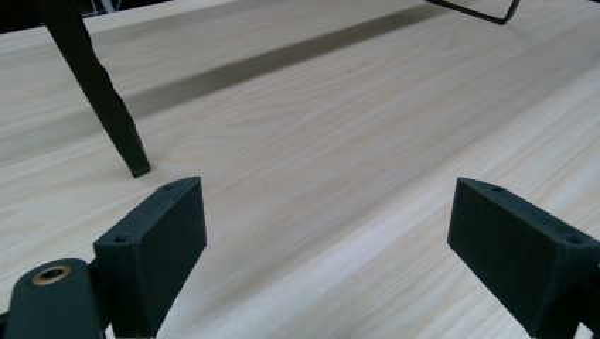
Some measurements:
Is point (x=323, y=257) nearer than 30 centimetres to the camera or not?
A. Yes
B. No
A
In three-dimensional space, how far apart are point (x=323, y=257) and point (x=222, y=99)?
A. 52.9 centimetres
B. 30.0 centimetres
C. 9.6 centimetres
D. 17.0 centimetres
D
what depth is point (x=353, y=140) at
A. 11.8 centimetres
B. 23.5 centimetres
B
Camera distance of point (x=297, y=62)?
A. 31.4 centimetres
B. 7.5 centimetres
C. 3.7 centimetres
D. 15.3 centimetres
A
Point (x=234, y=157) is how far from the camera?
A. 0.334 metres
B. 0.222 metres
B
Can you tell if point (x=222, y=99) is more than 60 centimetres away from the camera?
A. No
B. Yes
A
